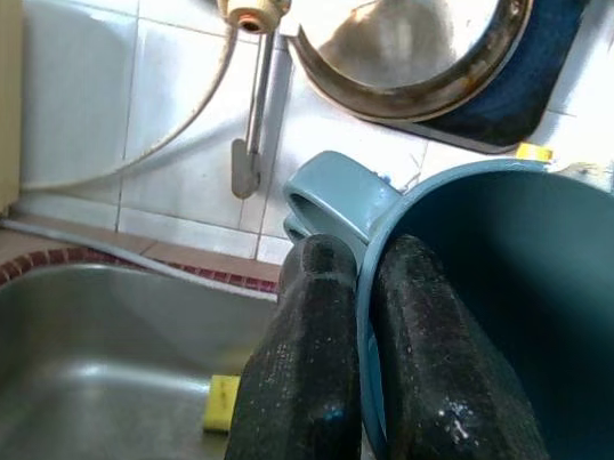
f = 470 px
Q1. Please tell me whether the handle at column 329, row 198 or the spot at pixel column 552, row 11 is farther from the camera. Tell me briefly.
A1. The spot at pixel column 552, row 11 is more distant.

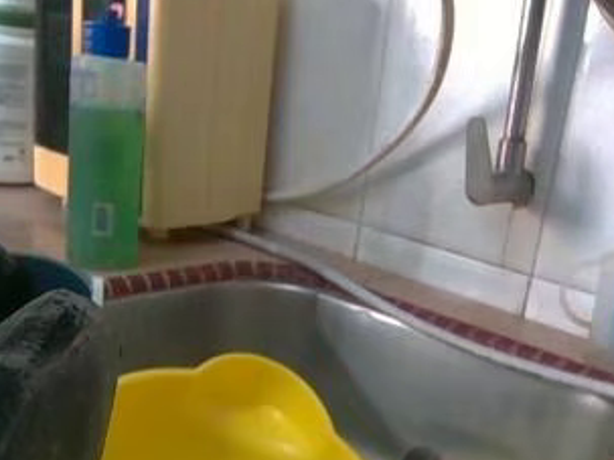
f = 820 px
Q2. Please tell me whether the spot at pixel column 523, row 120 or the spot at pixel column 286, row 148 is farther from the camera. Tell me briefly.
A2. The spot at pixel column 286, row 148 is more distant.

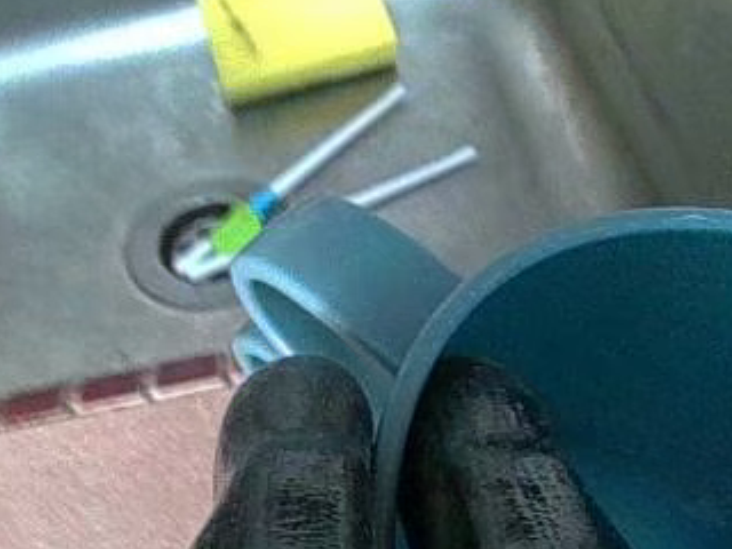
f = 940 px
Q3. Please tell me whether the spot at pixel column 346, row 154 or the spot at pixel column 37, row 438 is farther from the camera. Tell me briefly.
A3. The spot at pixel column 346, row 154 is more distant.

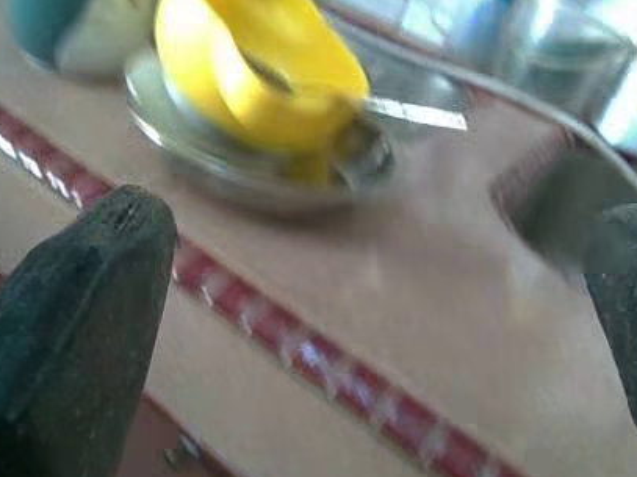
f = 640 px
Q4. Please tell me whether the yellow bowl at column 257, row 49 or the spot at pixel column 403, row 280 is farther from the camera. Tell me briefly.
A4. The yellow bowl at column 257, row 49 is more distant.

